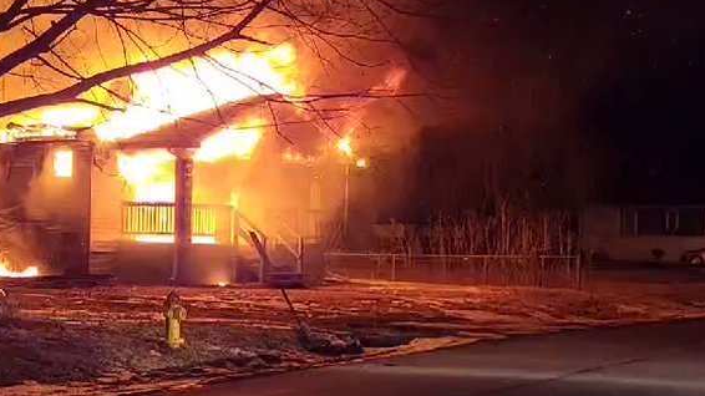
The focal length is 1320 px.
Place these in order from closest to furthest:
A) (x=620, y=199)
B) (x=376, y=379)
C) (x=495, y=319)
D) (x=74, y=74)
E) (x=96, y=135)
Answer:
(x=376, y=379) < (x=74, y=74) < (x=495, y=319) < (x=96, y=135) < (x=620, y=199)

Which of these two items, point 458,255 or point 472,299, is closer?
point 472,299

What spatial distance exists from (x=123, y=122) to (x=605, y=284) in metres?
13.4

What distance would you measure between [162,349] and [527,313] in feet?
32.4

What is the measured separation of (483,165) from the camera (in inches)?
1841

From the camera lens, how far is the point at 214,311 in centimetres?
2043

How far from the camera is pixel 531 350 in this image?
16.8 metres

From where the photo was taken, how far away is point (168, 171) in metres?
27.7

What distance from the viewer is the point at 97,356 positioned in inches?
544

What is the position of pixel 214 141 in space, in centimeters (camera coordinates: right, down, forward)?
(-277, -114, 2643)

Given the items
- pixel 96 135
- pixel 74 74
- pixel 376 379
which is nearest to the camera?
pixel 376 379

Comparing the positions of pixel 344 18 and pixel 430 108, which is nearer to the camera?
pixel 344 18

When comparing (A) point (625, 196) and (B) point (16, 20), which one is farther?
(A) point (625, 196)

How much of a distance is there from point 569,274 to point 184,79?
436 inches

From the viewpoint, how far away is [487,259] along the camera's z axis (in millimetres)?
30828

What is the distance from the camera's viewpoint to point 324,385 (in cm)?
1266

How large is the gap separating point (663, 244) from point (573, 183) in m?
4.25

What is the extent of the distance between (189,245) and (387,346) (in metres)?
10.3

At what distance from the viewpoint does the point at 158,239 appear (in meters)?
26.9

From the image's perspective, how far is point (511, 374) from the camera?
551 inches

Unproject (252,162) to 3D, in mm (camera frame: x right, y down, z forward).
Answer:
(-2159, -765, 28322)

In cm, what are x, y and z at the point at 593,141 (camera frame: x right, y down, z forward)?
(987, -235, 5551)

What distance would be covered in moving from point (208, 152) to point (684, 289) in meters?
13.3
